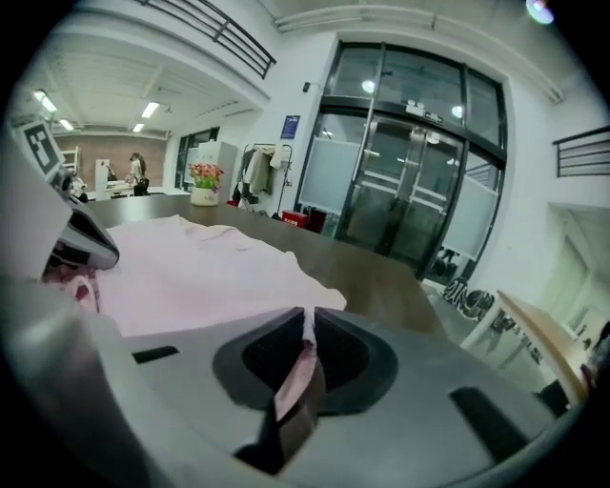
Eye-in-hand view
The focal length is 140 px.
(1) Quick one: point (340, 132) nearer the lens than point (205, 130)?
Solution: Yes
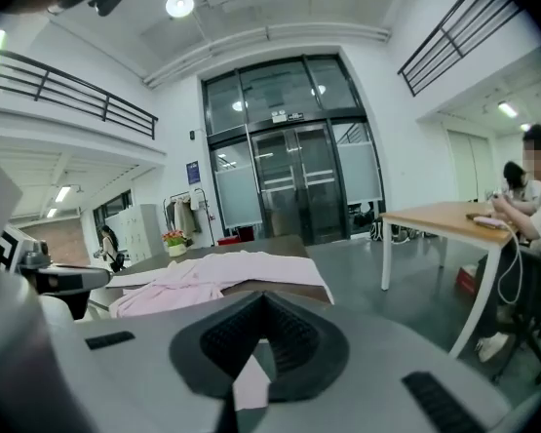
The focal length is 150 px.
(2) Quick one: point (381, 236) nearer the lens than point (239, 159)?
Solution: Yes
